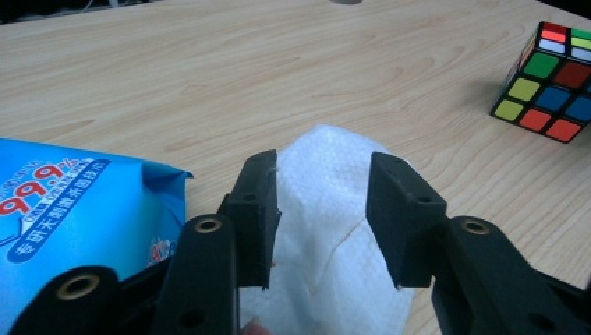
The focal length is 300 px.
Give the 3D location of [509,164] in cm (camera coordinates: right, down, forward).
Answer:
(14.4, -0.3, 20.3)

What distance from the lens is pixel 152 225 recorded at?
0.382 feet

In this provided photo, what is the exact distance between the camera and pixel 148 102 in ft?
0.746

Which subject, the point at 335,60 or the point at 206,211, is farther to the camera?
the point at 335,60

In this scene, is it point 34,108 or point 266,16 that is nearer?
point 34,108

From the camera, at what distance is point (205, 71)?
0.850ft

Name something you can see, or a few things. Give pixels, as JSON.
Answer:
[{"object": "white wipe", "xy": [328, 237]}]

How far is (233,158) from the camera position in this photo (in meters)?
0.194

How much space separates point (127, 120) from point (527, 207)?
26.5cm

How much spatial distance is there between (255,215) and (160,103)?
0.189 metres

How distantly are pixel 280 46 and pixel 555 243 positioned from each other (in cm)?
25.9

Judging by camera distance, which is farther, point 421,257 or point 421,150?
point 421,150

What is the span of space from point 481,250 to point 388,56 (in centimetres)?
26.9

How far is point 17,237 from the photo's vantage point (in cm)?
8.1

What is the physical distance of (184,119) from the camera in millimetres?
217

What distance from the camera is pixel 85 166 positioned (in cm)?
10.2

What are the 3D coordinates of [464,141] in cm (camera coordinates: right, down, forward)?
(12.1, -1.9, 21.5)

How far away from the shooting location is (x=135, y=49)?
280 millimetres
